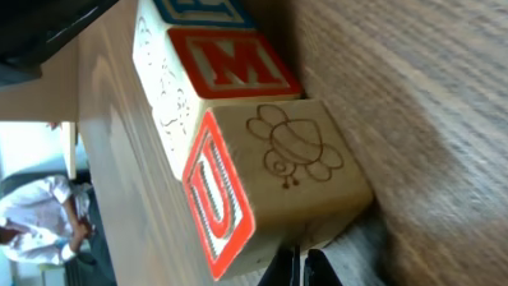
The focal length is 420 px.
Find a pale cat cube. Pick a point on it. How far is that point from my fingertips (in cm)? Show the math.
Where the fingertips would meet: at (300, 268), depth: about 9.5 cm
Pale cat cube: at (275, 183), depth: about 8.4 cm
Ahead = object depth - fingertip depth = 8.4 - 9.5 = -1.1 cm
Right of the fingertips: about -0.5 cm
Down from the fingertips: about -2.1 cm
Total distance = sqrt(ahead^2 + right^2 + down^2) = sqrt((-1.1)^2 + (-0.5)^2 + (-2.1)^2) = 2.4 cm
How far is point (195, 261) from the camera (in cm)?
19.7
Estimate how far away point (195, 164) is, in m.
0.10
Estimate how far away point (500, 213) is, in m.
0.07
